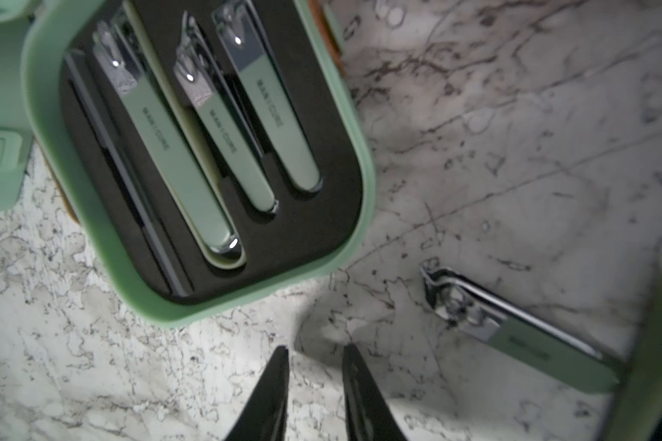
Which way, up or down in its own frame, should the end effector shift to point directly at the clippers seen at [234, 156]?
Up
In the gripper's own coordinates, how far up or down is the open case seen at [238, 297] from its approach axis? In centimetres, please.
2.5 centimetres up
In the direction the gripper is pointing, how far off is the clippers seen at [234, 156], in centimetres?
Around 1.8 centimetres
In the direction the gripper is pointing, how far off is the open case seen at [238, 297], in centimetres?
Around 0.7 centimetres
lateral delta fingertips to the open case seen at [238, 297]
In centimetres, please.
2.9 centimetres to the left
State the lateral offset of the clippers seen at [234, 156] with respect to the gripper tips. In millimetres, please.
27 millimetres to the left
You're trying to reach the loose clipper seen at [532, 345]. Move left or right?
Right
